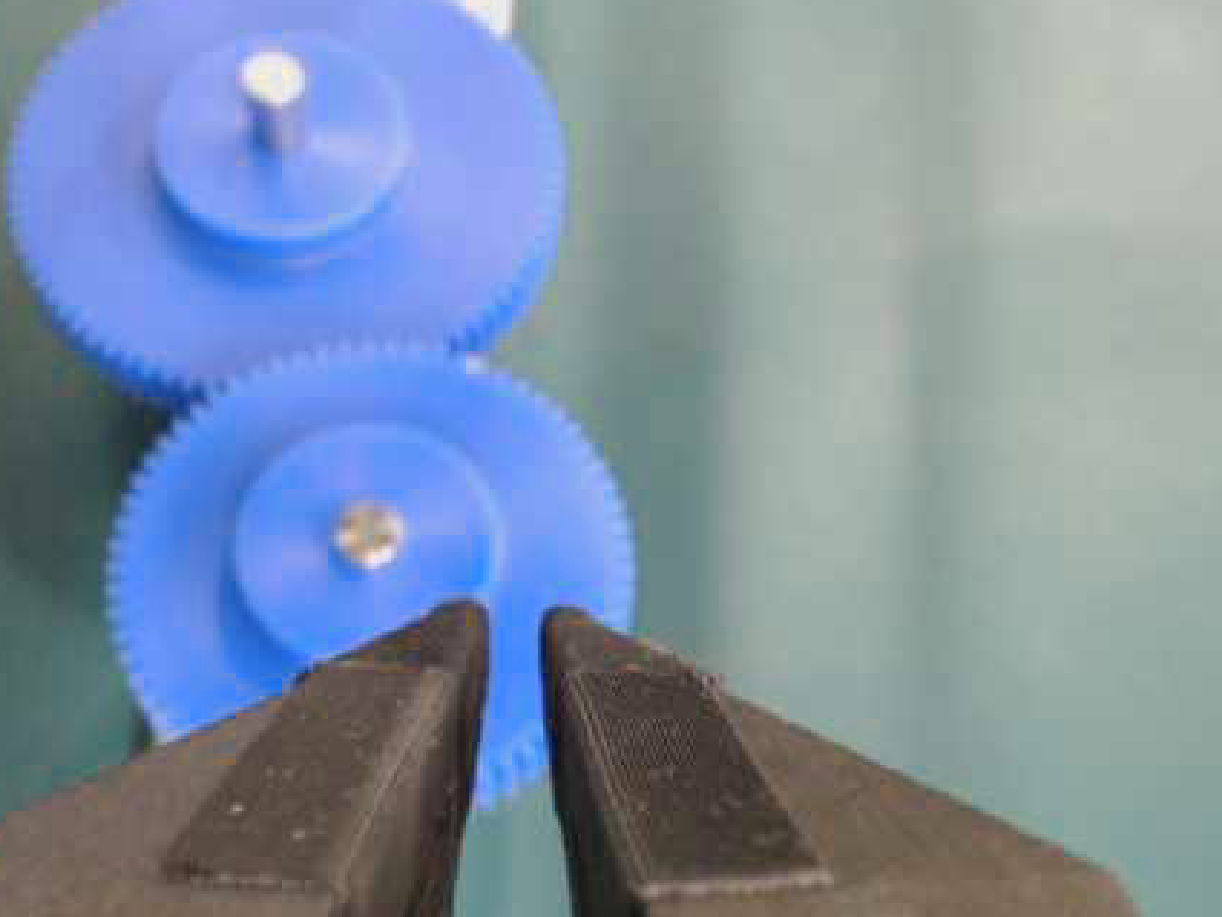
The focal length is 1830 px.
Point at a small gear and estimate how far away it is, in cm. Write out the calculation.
Position in the image: (274, 162)
Edges: (8, 216), (555, 119)
Span in the image = sqrt((555 - 8)^2 + (216 - 119)^2) = 556 px
Real span ≈ 12.0 cm
Depth = focal length * real span / span in the image = 1830 * 12.0 / 556 = 39.5 cm
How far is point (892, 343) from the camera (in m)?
0.45
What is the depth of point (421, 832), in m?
0.14
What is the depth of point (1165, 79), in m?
0.48
